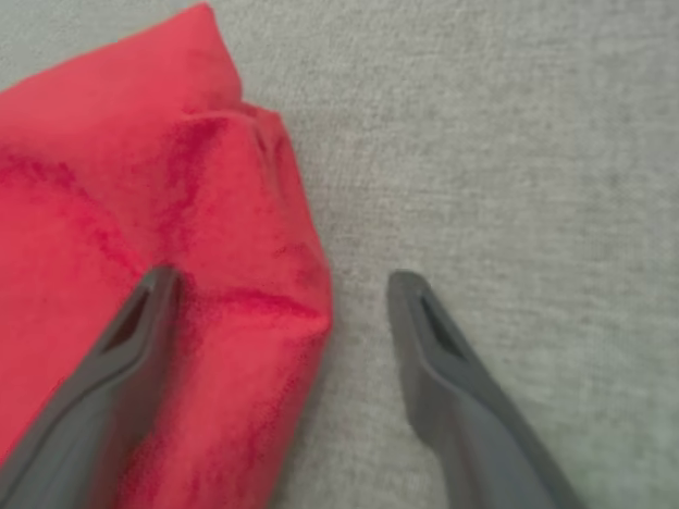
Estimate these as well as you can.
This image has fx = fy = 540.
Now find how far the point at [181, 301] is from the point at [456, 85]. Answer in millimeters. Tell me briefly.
The distance of the point at [456, 85] from the point at [181, 301] is about 77 millimeters.
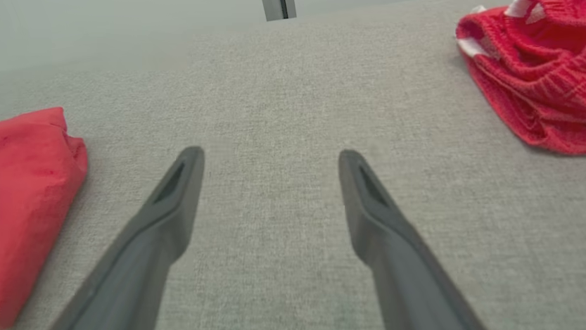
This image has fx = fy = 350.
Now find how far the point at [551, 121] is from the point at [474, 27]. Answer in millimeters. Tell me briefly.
The distance of the point at [474, 27] from the point at [551, 121] is about 92 millimeters.
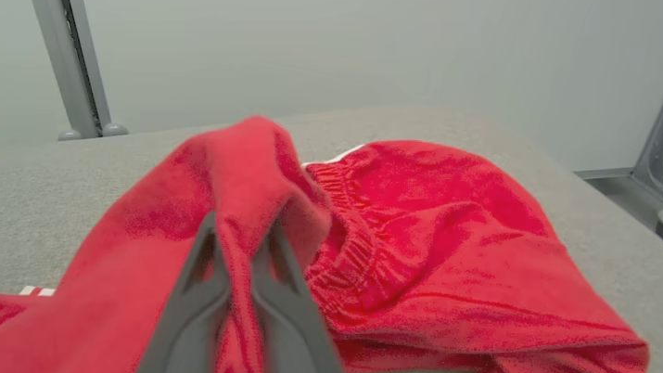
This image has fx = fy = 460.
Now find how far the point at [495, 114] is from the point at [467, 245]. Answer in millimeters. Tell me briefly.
The distance of the point at [467, 245] from the point at [495, 114] is about 673 millimeters.
